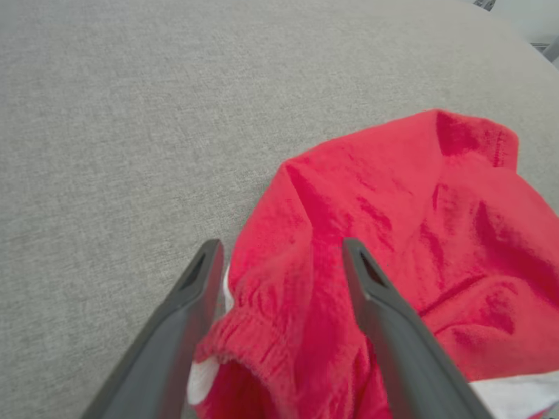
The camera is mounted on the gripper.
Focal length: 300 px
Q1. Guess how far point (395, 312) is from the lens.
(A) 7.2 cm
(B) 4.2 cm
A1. A

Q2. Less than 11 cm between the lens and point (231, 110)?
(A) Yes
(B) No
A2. B

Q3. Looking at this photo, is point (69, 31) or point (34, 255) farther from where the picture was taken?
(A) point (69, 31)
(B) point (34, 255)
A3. A

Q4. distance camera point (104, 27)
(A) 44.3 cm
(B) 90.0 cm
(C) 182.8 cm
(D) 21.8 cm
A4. D

